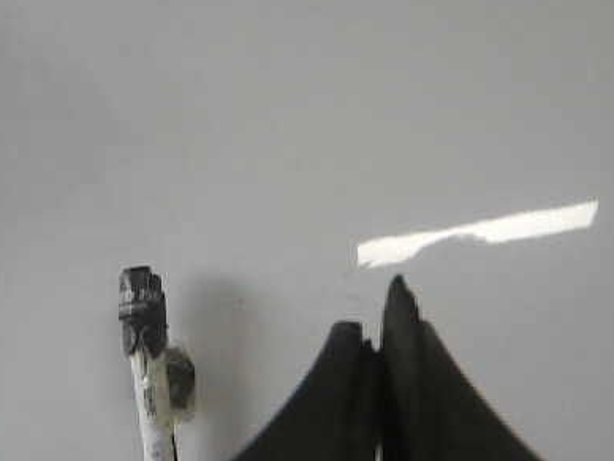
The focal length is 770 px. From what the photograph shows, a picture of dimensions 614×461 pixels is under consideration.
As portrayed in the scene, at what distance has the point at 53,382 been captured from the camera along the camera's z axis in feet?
1.305

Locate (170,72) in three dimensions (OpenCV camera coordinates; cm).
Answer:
(-7.1, -8.3, 41.2)

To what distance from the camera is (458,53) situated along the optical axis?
0.412 meters

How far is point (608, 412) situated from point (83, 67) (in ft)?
1.062

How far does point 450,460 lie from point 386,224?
1.077ft

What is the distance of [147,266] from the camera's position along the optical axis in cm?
37.6

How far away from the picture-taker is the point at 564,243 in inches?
15.78

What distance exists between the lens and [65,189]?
40.6cm

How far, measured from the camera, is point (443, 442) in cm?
8.1

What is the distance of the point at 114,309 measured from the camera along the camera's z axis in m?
0.401

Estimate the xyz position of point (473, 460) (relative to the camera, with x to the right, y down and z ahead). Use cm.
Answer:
(1.7, 2.3, 7.7)

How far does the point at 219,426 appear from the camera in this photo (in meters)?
0.395

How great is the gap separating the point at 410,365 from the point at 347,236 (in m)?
0.302

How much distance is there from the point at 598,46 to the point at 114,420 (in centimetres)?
31.9

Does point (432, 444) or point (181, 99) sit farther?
point (181, 99)

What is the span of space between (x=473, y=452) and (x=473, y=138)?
343 millimetres

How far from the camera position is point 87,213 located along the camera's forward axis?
0.405 meters

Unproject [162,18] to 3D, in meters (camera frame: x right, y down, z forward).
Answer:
(-0.075, -0.111, 0.414)

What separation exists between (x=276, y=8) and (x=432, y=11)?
8.5cm

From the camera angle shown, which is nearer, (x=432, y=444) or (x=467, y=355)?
(x=432, y=444)

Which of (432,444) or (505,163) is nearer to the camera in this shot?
(432,444)
